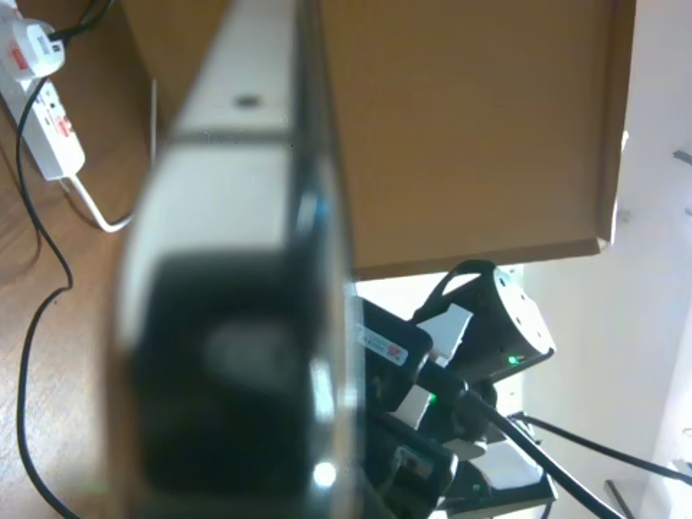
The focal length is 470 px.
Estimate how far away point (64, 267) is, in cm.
50.3
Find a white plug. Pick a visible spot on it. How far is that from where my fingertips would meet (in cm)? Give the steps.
Where the fingertips would meet: pixel (289, 426), depth ≈ 9.5 cm
White plug: pixel (30, 55), depth ≈ 42.4 cm
Ahead = object depth − fingertip depth = 42.4 − 9.5 = 32.9 cm
Right of the fingertips ≈ -23.9 cm
Down from the fingertips ≈ -22.1 cm
Distance = √(ahead² + right² + down²) = √(32.9² + (-23.9)² + (-22.1)²) = 46.3 cm
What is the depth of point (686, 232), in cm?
273.0
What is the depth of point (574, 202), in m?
0.863
